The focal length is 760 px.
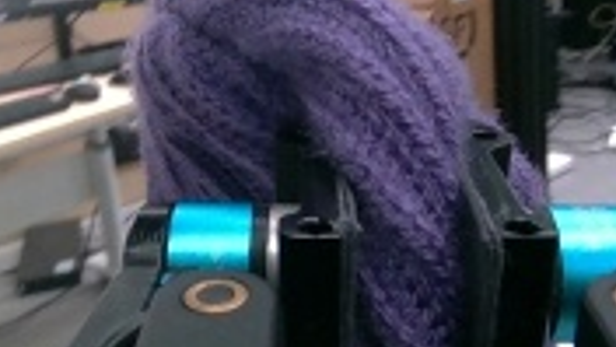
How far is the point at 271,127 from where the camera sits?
0.339ft

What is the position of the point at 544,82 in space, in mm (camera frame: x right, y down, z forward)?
(477, -184, 1521)

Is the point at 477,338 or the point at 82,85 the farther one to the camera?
the point at 82,85

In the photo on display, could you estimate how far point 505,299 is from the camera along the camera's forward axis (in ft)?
0.276

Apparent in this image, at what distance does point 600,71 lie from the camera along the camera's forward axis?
146.61 inches

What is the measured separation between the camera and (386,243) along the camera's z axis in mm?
91

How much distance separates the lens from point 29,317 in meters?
2.076

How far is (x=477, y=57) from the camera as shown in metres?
3.141

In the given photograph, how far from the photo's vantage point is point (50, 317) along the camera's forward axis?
206.4 centimetres

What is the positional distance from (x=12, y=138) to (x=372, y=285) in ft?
4.669

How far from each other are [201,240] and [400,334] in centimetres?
2.6

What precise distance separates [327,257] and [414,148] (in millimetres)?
19

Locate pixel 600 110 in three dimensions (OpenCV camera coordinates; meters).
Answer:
(1.337, -0.290, 3.449)

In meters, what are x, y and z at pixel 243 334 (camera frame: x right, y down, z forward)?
(-0.006, 0.014, 0.069)

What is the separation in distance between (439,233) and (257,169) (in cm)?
2.6

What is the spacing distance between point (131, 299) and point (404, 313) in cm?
3.2

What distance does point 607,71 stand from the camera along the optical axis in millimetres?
3712

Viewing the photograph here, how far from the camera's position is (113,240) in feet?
6.853
